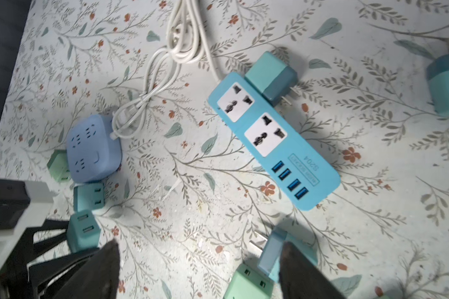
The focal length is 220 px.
**The blue power strip stays where it is. Does the teal plug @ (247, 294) need to move up or down in the image to get there?**
Up

**what sideways direction should the blue power strip move in to be centred in the image horizontally?**
Left

**Would the gripper, opening to 9.6 cm, be wide enough for the blue power strip? True or false?**
True

